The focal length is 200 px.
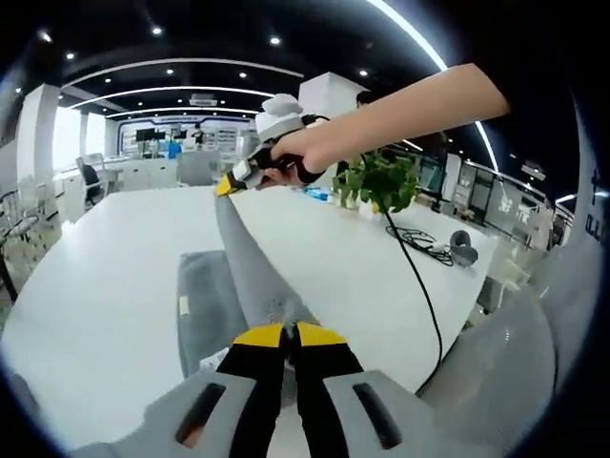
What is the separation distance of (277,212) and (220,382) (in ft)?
2.377

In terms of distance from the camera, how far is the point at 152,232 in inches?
18.29

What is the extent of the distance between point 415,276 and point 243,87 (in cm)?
570.7

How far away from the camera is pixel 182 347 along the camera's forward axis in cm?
19.8

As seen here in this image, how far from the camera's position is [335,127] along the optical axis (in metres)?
0.215

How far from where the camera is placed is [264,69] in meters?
3.286

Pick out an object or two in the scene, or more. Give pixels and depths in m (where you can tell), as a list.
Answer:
- plant [381,181]: 0.739 m
- small label [183,305]: 0.267 m
- table [95,287]

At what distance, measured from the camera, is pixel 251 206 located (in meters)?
0.794

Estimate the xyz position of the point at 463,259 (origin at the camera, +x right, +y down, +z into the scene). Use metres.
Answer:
(0.592, 0.094, 0.536)

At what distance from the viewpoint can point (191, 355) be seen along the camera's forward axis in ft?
0.632

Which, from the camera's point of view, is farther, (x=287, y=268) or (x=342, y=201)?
(x=342, y=201)

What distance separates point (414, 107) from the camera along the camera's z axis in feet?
0.511

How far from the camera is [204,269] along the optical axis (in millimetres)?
365

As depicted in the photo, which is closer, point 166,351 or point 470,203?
point 166,351

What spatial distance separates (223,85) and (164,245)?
5521 millimetres

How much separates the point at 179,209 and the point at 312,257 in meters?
0.521

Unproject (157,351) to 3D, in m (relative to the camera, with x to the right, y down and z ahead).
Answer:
(-0.181, 0.153, 0.180)

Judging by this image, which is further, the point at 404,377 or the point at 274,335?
the point at 404,377
